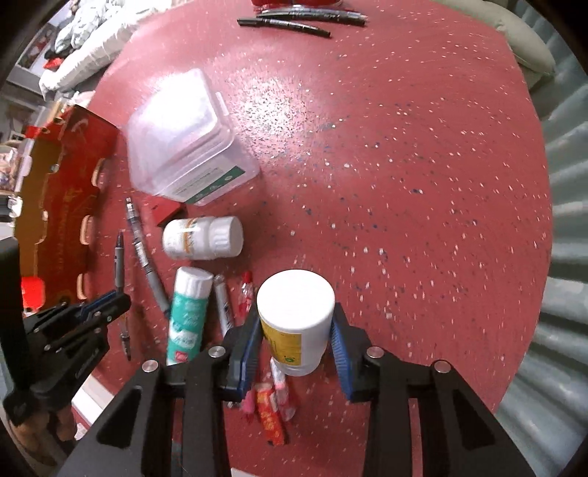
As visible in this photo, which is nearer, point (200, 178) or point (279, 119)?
point (200, 178)

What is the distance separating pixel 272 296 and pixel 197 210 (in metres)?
0.13

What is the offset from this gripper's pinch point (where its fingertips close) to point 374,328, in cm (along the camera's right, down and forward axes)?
(6.0, 2.5, 3.4)

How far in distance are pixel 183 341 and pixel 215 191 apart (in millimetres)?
123

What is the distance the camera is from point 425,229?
157 millimetres

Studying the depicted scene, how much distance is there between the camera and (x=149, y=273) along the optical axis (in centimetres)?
18.2

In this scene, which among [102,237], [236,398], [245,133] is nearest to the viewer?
[236,398]

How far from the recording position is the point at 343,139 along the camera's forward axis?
166 mm

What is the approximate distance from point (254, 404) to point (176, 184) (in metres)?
0.19

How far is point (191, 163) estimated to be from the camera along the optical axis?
11.2 centimetres

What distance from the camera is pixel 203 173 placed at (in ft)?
0.42

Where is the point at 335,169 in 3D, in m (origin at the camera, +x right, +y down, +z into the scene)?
(0.030, -0.064, 0.167)

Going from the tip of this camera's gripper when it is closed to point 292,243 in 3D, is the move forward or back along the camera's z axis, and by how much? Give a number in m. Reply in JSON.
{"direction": "forward", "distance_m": 0.043}

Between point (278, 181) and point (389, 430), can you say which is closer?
point (389, 430)

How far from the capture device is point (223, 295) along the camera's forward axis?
17.4 centimetres

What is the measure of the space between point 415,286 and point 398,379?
0.12 m

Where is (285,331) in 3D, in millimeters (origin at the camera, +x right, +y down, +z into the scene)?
(-4, 33, 88)

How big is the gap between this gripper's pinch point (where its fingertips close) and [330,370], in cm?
8.0

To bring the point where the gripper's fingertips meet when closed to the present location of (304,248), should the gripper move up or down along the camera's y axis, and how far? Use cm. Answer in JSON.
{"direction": "up", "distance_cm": 3.9}

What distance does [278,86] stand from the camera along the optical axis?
0.17 m

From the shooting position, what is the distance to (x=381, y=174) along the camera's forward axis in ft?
0.53

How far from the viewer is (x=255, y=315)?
0.10m

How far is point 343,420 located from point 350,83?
0.31 metres

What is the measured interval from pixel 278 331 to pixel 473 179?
0.656ft

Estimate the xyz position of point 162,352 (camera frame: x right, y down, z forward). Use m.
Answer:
(-0.142, 0.107, 0.193)

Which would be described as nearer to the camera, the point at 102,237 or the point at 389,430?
the point at 389,430

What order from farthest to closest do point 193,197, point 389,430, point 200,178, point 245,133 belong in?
1. point 245,133
2. point 193,197
3. point 200,178
4. point 389,430
